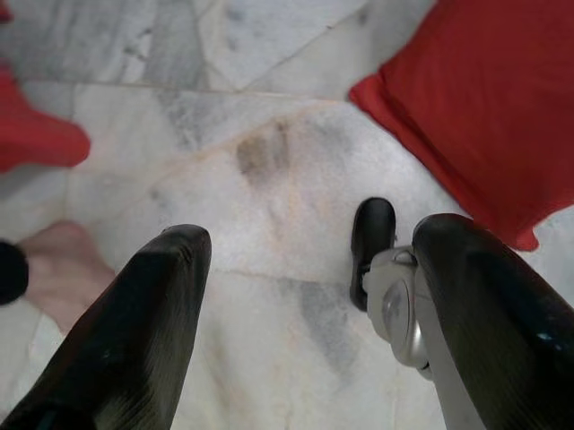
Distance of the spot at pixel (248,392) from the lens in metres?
Estimated at 0.632 m.
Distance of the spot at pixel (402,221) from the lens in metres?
Estimated at 0.615 m.
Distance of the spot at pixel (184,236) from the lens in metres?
Estimated at 0.086 m.
